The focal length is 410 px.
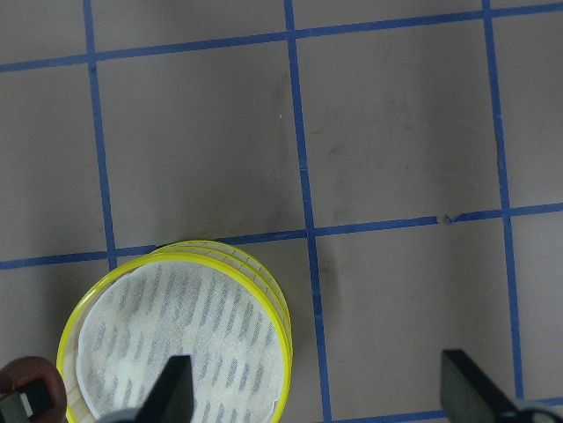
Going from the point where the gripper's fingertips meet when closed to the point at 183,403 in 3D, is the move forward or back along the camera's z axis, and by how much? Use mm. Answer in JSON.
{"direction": "back", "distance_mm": 27}

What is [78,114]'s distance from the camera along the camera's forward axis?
1.626 ft

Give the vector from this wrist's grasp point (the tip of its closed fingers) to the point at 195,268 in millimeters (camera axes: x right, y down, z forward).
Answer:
(-102, 0, 250)

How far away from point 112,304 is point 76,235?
139 mm

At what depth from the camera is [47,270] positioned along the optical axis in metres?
0.50

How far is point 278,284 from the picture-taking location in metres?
0.50

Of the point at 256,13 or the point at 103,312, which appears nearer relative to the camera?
the point at 103,312

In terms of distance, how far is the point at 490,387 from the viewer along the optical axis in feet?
0.39

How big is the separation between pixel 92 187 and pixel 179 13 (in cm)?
23.6

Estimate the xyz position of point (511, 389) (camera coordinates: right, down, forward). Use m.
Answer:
(0.279, 0.225, 0.502)

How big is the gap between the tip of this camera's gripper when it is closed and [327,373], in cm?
37.4

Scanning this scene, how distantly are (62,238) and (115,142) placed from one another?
0.444ft

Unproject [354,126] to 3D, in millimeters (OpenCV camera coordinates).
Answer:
(83, -100, 494)

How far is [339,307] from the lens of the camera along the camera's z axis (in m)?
0.50

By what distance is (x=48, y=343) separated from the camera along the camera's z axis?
50.4 cm

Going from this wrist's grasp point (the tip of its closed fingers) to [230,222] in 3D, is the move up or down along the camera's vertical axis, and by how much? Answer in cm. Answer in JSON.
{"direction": "up", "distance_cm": 4.3}

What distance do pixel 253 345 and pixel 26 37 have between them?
1.498ft

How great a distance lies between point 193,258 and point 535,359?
0.44 metres

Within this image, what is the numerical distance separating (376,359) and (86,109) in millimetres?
469

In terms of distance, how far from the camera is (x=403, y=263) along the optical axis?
1.635 feet

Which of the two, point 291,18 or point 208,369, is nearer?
point 208,369

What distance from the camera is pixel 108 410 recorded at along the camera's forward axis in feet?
1.35

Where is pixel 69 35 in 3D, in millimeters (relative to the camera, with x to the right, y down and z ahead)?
(-264, -211, 493)

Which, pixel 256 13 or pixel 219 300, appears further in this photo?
pixel 256 13

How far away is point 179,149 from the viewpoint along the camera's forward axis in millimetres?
496
